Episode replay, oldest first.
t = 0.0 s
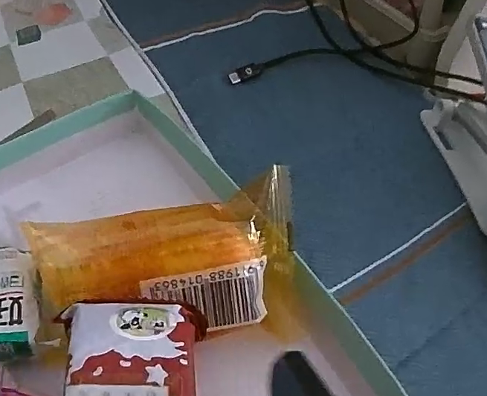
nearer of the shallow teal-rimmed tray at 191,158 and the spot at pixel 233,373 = the spot at pixel 233,373
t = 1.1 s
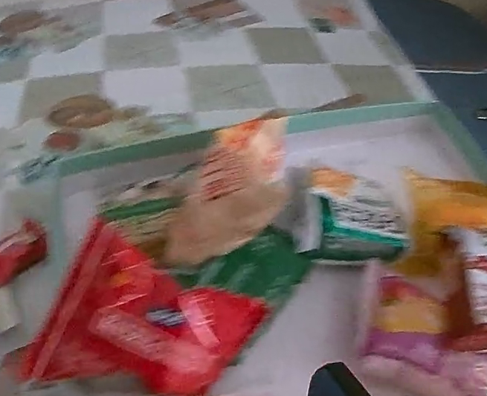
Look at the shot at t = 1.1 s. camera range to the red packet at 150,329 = 0.163 m
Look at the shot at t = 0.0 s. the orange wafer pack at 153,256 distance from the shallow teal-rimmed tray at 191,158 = 0.081 m
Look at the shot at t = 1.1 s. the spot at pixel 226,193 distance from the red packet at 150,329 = 0.073 m
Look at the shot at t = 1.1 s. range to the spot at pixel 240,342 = 0.194 m
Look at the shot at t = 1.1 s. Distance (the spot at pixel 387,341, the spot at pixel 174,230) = 0.117 m
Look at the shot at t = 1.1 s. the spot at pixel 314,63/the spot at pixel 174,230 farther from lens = the spot at pixel 314,63
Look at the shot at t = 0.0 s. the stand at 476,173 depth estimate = 0.280 m
